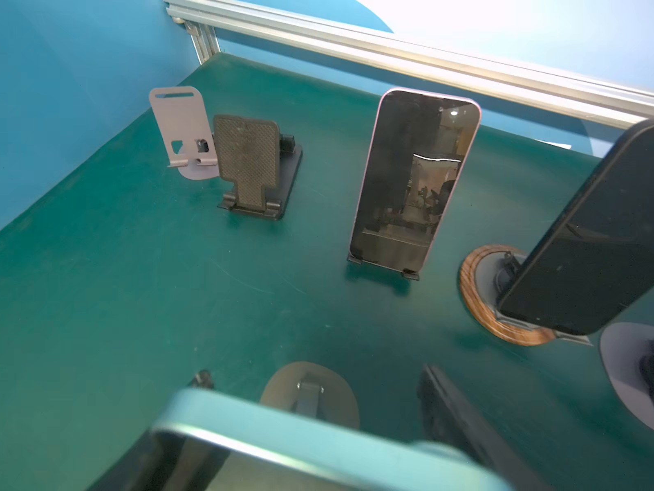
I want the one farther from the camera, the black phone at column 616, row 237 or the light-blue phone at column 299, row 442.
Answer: The black phone
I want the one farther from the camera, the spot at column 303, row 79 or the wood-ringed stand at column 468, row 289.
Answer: The spot at column 303, row 79
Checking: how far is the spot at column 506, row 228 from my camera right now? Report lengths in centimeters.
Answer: 32.2 cm
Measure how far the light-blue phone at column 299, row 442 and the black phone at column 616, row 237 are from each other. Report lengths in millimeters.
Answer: 232 mm
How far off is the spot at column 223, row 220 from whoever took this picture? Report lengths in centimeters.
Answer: 31.9 cm
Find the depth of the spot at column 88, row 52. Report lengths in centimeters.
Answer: 33.7 cm
